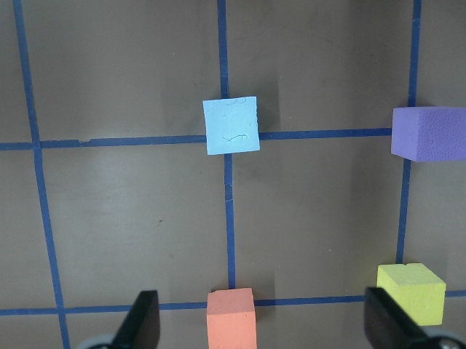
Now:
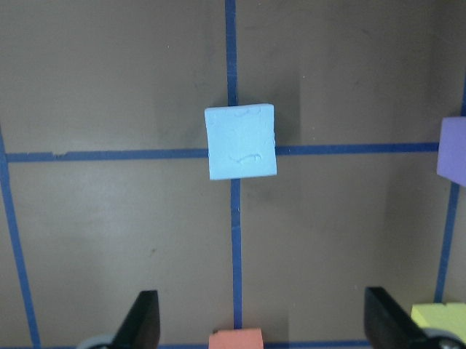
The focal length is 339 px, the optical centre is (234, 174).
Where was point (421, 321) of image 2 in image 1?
[384, 277]
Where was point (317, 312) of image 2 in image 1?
[298, 273]
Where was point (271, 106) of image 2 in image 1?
[255, 97]
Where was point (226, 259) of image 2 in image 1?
[221, 228]
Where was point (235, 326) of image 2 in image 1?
[230, 286]
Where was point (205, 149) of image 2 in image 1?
[203, 134]
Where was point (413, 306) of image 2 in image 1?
[379, 266]
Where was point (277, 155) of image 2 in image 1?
[261, 138]
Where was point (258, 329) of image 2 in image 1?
[249, 288]
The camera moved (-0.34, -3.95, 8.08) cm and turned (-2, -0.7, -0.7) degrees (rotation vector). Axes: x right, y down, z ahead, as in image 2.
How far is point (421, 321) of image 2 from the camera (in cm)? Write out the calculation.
Same point in image 1: (384, 277)
Lens distortion: small
Without the rotation = (384, 277) rotated by (2, 0.7, 0.7) degrees = (386, 267)
Disparity in y = 267 − 321 = -54 px
Pixels from centre = 267 − 174 = 93 px
Depth = (focal length × move down − pixels from centre × move ahead) ÷ disparity = (339 × (-3.95) − 93 × 8.08) ÷ (-54) = (-1339.05 − 751.44) ÷ (-54) = -2090.49 ÷ (-54) = 38.7 cm
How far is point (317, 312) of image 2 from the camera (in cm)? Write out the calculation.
Same point in image 1: (298, 273)
Lens distortion: small
Without the rotation = (298, 273) rotated by (2, 0.7, 0.7) degrees = (301, 261)
Disparity in y = 261 − 312 = -51 px
Pixels from centre = 261 − 174 = 87 px
Depth = (focal length × move down − pixels from centre × move ahead) ÷ disparity = (339 × (-3.95) − 87 × 8.08) ÷ (-51) = (-1339.05 − 702.96) ÷ (-51) = -2042.01 ÷ (-51) = 40.0 cm
